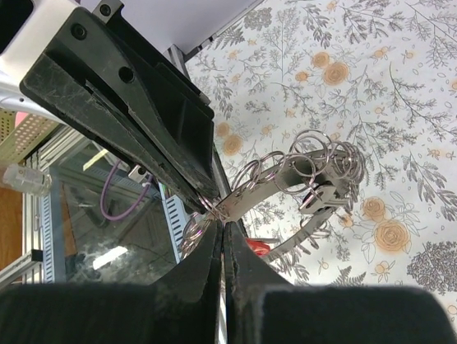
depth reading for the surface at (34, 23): 18 cm
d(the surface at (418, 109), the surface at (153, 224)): 47 cm
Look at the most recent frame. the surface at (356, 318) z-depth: 3 cm
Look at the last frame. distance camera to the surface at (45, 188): 81 cm
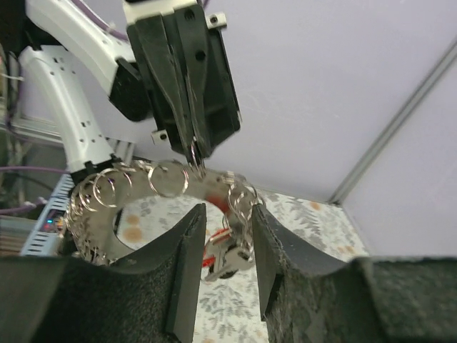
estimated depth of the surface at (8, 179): 56 cm
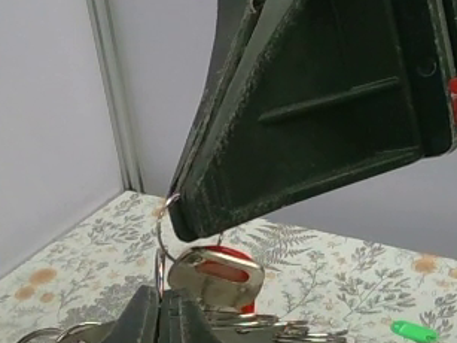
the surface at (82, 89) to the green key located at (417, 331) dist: 61 cm
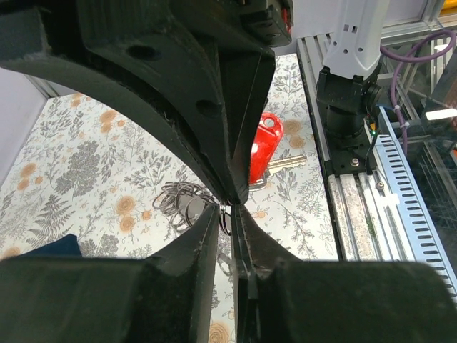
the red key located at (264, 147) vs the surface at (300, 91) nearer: the red key located at (264, 147)
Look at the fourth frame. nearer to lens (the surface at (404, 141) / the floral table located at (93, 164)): the surface at (404, 141)
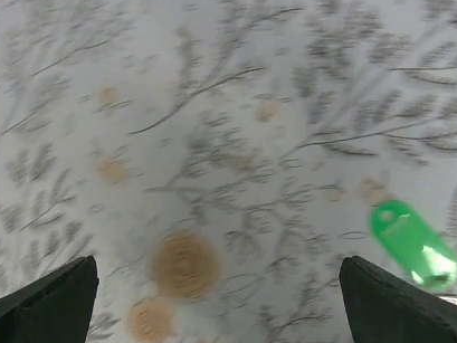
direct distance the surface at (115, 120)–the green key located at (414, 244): 17 cm
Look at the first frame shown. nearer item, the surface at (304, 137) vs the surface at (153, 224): the surface at (304, 137)
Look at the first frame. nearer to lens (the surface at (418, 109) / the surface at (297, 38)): the surface at (418, 109)
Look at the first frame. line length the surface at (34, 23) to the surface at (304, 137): 39 cm
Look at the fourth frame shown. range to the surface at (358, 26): 33 cm
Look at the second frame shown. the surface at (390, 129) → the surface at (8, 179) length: 100 cm
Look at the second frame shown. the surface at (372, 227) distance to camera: 86 cm
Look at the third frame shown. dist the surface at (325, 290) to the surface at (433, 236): 20 cm
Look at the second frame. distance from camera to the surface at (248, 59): 69 cm
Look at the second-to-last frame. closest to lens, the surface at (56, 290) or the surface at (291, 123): the surface at (56, 290)
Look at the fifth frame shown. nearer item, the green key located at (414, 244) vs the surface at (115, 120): the green key located at (414, 244)
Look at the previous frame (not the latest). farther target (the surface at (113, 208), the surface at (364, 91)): the surface at (113, 208)
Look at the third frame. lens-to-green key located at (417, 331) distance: 64 cm
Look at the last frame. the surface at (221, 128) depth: 23 cm
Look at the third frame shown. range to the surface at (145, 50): 93 cm
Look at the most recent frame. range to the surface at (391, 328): 11 cm
